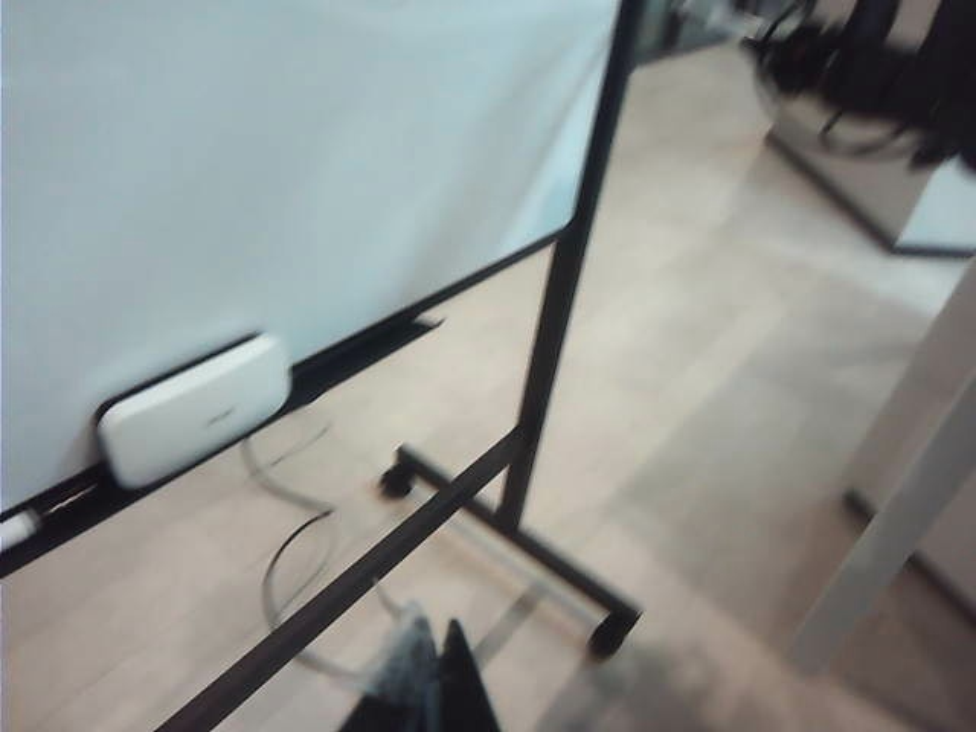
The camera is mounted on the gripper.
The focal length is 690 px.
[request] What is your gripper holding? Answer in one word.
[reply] Nothing
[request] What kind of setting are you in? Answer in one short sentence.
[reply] I am in an indoor room with a light-coloured floor.
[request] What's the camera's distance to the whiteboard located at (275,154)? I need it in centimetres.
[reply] Around 44.7 centimetres.
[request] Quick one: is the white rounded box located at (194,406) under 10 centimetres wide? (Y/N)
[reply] Y.
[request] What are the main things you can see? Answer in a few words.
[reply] Wheeled whiteboard, white rounded device, cables, floor
